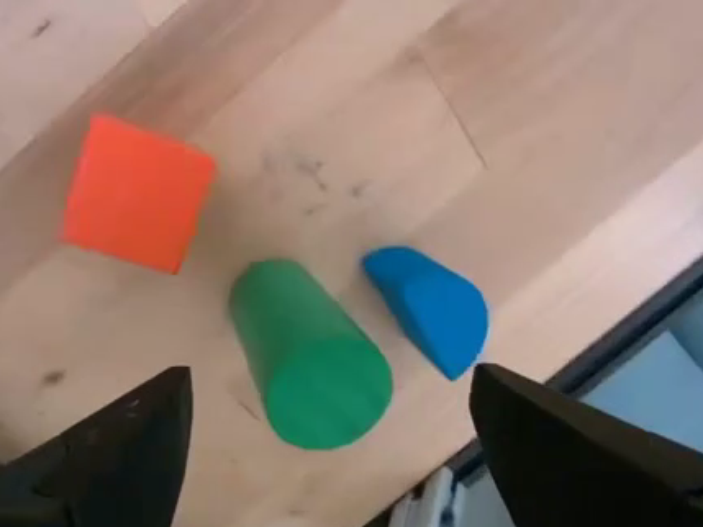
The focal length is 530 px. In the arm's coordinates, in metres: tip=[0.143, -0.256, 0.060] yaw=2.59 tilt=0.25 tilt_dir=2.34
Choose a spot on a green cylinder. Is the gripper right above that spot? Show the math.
Green cylinder: pixel (308, 354)
Going straight down, the gripper lands at: (311, 365)
Error right in the image ≈ -0.001 m
Error up in the image ≈ 0.003 m
Image right, in the arm's axes = (cos(yaw), sin(yaw)) = (cos(2.59), sin(2.59)) = (-0.852, 0.524)
Image up, in the arm's axes = (-sin(yaw), cos(yaw)) = (-0.524, -0.852)
Move = error right * image right + error up * image up = -0.001 * (-0.852, 0.524) + 0.003 * (-0.524, -0.852) = (-0.001, -0.003) m
Goal = tip + move = (0.143, -0.256) + (-0.001, -0.003) = (0.142, -0.259) m
Distance to move = sqrt((-0.001)^2 + (-0.003)^2) = 0.003 m
Lined up (within 0.02 m)? 0.003 < 0.02, so yes
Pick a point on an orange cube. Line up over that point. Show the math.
Orange cube: pixel (138, 193)
Going straight down, the gripper lands at: (311, 365)
Error right in the image ≈ -0.033 m
Error up in the image ≈ 0.035 m
Image right, in the arm's axes = (cos(yaw), sin(yaw)) = (cos(2.59), sin(2.59)) = (-0.852, 0.524)
Image up, in the arm's axes = (-sin(yaw), cos(yaw)) = (-0.524, -0.852)
Move = error right * image right + error up * image up = -0.033 * (-0.852, 0.524) + 0.035 * (-0.524, -0.852) = (0.010, -0.047) m
Goal = tip + move = (0.143, -0.256) + (0.010, -0.047) = (0.153, -0.303) m
Distance to move = sqrt(0.010^2 + (-0.047)^2) = 0.048 m
Lined up already (within 0.02 m)? 0.048 >= 0.02, so no
